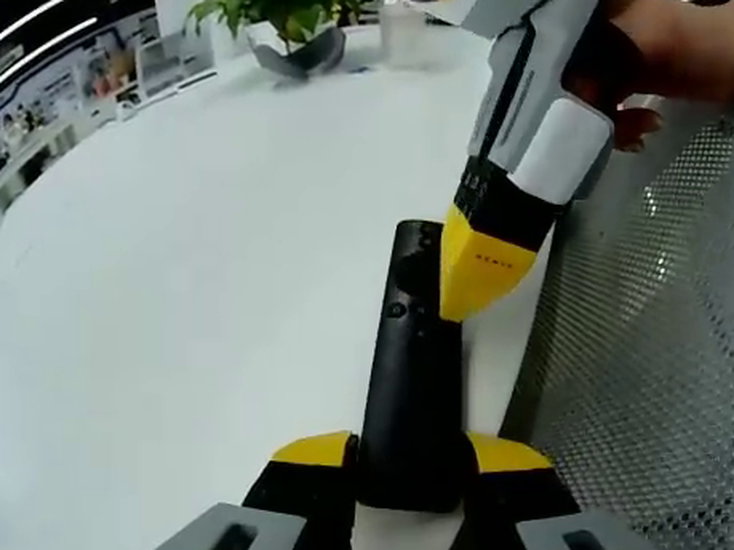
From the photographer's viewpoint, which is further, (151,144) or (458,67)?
(458,67)

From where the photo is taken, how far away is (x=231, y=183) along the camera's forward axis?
29.2 cm

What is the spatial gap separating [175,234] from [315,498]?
24.3cm

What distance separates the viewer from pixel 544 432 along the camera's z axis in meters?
0.123

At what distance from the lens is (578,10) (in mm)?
61

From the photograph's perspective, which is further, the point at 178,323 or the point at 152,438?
the point at 178,323

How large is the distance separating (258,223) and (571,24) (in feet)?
0.747

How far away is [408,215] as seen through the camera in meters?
0.228

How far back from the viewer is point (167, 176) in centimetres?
33.0

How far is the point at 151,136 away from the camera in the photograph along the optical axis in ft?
1.519

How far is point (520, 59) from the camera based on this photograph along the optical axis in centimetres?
10.2

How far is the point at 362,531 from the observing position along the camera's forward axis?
0.103m

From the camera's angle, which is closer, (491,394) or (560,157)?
(560,157)

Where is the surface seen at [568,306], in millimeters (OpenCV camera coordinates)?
(109, 18, 161)

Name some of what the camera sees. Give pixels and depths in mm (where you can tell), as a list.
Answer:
- white mesh chair seat (717, 366)
- remote (410, 366): 134 mm

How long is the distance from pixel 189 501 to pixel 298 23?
0.701 meters

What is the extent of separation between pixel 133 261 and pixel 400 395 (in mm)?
241

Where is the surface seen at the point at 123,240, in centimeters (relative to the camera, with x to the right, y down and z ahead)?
(-23.1, -2.9, 25.7)
